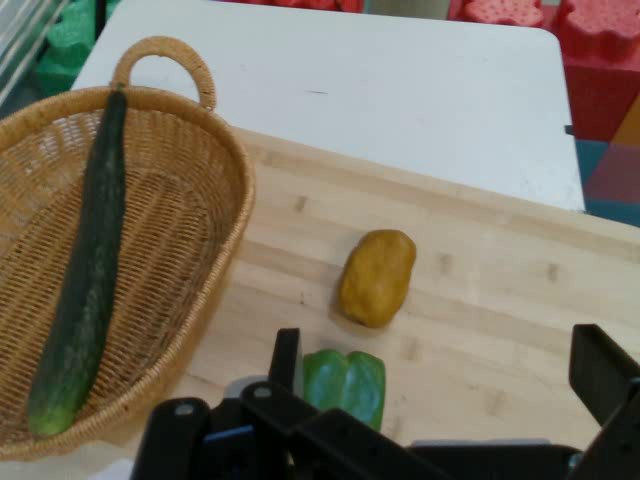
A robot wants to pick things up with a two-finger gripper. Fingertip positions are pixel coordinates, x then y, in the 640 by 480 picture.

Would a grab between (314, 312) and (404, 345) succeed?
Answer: No

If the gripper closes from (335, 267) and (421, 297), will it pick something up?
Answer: Yes

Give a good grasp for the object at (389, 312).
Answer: [[336, 270], [419, 296]]

